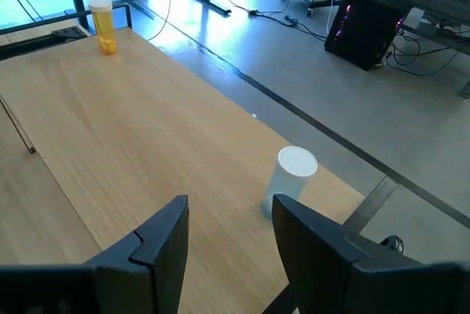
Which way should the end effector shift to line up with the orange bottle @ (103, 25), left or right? I'd say left.
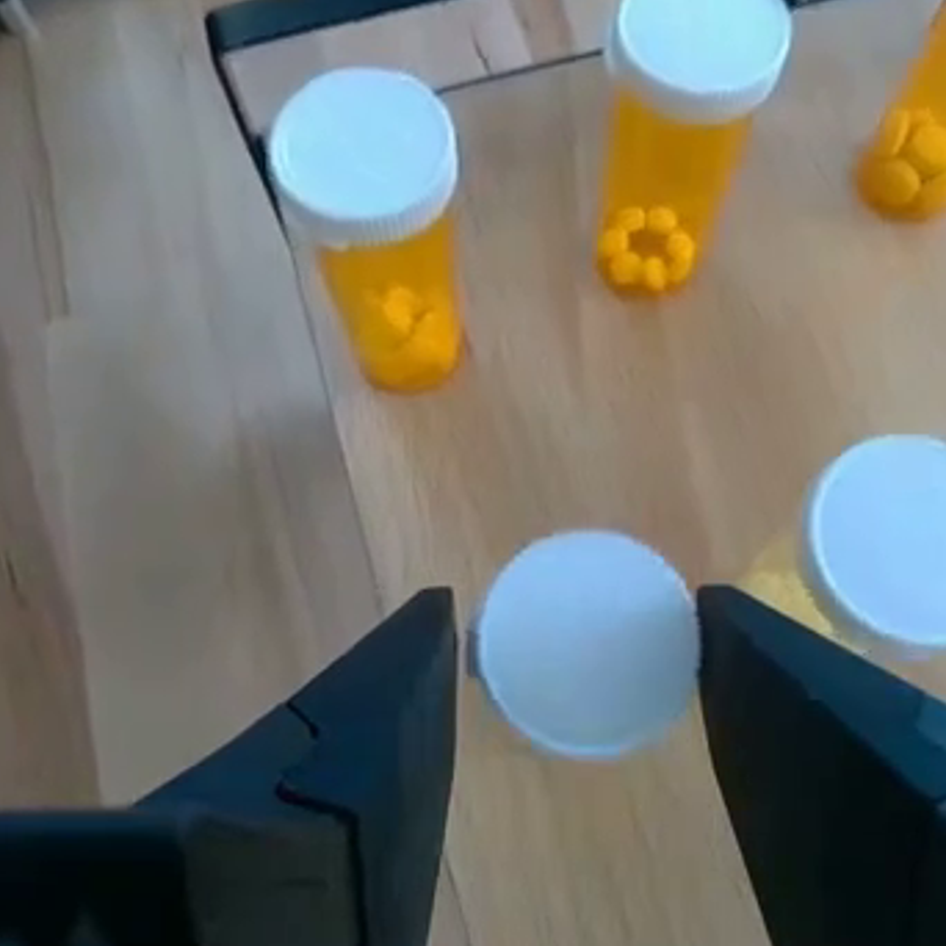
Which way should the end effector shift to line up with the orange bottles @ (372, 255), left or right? I'd say left.
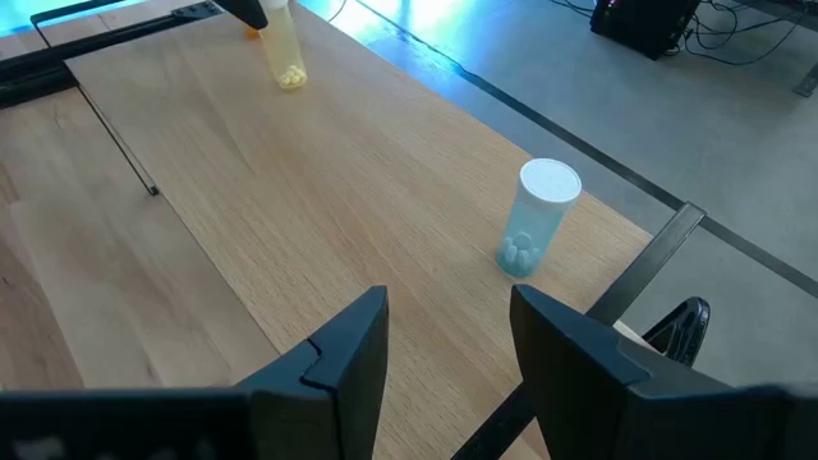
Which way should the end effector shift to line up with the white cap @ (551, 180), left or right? I'd say right.
